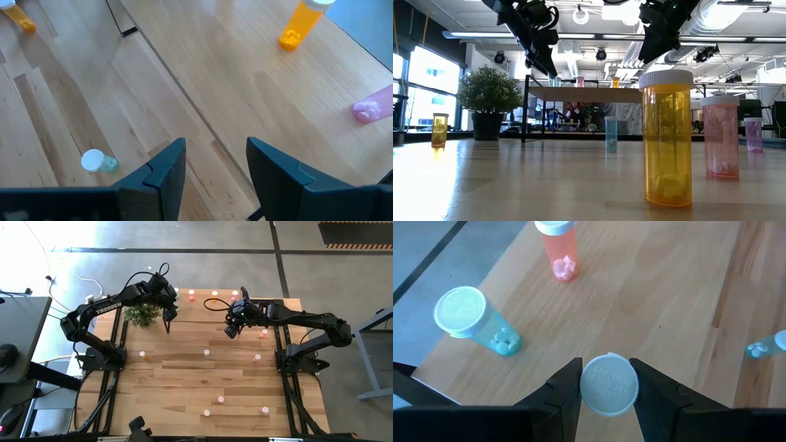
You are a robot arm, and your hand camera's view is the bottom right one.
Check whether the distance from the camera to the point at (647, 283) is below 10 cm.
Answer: no
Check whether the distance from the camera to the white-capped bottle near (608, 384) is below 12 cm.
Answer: yes
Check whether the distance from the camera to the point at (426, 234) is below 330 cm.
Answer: yes
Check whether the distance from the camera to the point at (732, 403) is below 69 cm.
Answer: yes
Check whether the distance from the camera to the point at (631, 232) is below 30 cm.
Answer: yes
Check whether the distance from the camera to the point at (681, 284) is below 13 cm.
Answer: no
